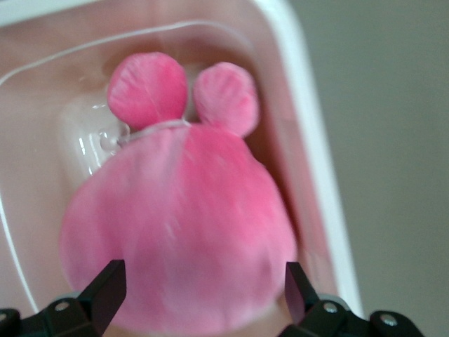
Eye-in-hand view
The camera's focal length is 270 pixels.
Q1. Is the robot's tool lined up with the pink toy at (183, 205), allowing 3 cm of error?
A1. No.

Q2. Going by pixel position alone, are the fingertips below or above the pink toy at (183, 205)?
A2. Below.

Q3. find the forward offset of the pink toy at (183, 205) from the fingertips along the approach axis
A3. 0.9 cm.

